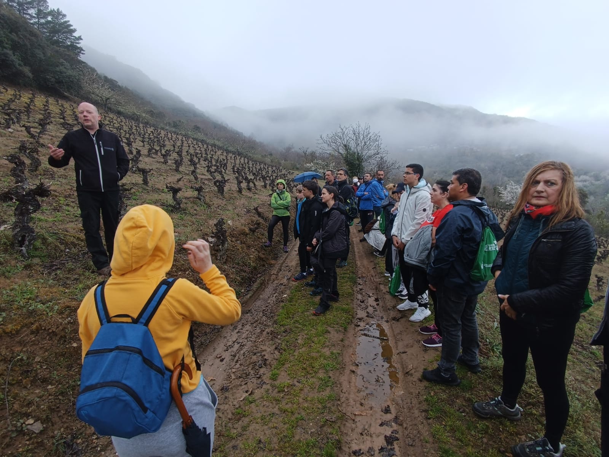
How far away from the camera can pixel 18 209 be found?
4285 mm

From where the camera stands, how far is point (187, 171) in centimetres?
1527

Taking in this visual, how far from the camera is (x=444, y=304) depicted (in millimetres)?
2857

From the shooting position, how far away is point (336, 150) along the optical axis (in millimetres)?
19328

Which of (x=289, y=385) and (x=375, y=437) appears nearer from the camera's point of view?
(x=375, y=437)

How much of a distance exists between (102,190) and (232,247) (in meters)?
3.73

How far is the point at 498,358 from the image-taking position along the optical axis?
3521mm

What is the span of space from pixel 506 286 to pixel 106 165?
474cm

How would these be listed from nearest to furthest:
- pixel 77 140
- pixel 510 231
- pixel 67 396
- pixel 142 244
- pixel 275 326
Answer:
1. pixel 142 244
2. pixel 510 231
3. pixel 67 396
4. pixel 77 140
5. pixel 275 326

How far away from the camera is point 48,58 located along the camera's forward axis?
29.4 metres

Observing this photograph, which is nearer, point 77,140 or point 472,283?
point 472,283

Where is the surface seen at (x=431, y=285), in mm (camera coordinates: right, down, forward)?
(1370, 618, 3041)

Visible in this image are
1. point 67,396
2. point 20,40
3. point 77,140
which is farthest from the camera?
point 20,40

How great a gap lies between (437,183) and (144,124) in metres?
38.2

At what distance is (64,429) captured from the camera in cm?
277

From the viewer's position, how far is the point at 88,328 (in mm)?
1407

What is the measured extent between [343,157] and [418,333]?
601 inches

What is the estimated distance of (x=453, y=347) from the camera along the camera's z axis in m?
2.88

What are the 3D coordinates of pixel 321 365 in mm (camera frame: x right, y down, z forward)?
(215, 1706, 3504)

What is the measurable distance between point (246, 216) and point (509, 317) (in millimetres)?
8542

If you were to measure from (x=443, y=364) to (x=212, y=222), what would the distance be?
6.94 metres

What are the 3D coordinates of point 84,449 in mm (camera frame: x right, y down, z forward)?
(-2102, 2105, 2689)

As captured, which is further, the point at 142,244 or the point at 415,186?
the point at 415,186
